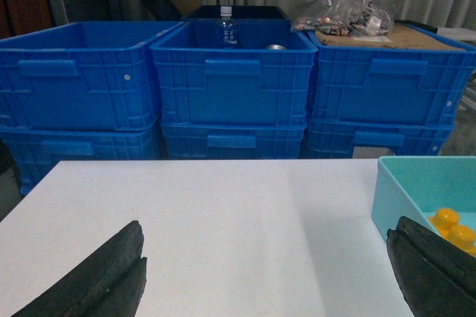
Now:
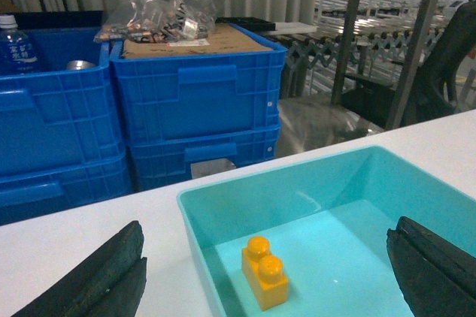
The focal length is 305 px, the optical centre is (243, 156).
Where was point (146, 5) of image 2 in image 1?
[339, 2]
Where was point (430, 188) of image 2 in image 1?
out of view
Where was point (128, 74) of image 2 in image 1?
[327, 59]
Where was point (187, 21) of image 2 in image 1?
[372, 18]
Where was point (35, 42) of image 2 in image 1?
[238, 28]
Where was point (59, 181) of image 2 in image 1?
[255, 136]
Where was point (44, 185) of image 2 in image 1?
[245, 137]
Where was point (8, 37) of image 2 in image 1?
[223, 23]
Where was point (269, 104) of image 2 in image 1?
[448, 103]
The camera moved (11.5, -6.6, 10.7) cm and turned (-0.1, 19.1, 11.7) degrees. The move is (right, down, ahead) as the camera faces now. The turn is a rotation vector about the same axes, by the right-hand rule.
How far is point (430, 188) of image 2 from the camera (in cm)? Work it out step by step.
Match in image 1: out of view, so can't triangulate
Depth ≈ 39.3 cm
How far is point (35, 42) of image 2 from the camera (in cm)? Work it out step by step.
Match in image 1: (238, 28)
Lens distortion: small
Corrected for the turn = (238, 28) rotated by (0.1, -19.1, -11.7) degrees = (103, 32)
Disparity in x = 103 - 35 = 68 px
Pixels from centre = 103 - 243 = -140 px
Depth = (focal length * move right - pixels from centre * move ahead) / disparity = (305 * 11.5 - (-140) * 10.7) / 68 = (3507.5 - (-1498)) / 68 = 5005.5 / 68 = 73.6 cm
